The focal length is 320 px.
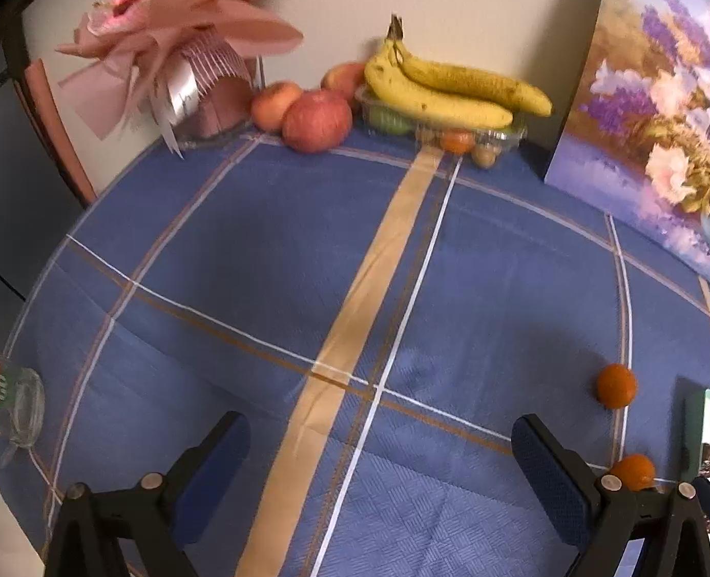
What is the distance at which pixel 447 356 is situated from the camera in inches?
7.99

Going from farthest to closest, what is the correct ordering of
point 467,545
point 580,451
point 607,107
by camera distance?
point 607,107
point 580,451
point 467,545

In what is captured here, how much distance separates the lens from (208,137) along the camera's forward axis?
0.345 m

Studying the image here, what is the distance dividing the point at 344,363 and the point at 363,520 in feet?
0.337

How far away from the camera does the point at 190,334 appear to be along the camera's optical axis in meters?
0.215

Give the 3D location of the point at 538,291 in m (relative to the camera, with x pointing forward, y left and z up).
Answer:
(0.228, -0.150, 0.001)

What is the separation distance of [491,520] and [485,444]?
0.171ft

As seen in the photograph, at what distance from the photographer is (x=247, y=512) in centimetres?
15.0

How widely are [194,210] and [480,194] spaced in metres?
0.291

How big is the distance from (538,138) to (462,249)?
10.66 inches

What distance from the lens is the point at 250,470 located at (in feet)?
0.540

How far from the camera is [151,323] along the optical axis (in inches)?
8.72

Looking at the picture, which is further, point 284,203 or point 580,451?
point 284,203

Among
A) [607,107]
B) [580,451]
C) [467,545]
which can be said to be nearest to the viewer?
[467,545]

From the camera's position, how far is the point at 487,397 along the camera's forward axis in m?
0.186

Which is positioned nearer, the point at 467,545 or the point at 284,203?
the point at 467,545

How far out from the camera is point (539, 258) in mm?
246

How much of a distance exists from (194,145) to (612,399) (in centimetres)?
52.6

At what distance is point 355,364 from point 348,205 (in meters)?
0.148

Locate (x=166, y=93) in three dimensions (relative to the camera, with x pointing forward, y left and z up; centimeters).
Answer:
(22.5, 18.7, 19.7)

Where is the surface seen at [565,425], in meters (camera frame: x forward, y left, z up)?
(0.171, -0.149, -0.094)

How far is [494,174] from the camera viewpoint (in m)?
0.311
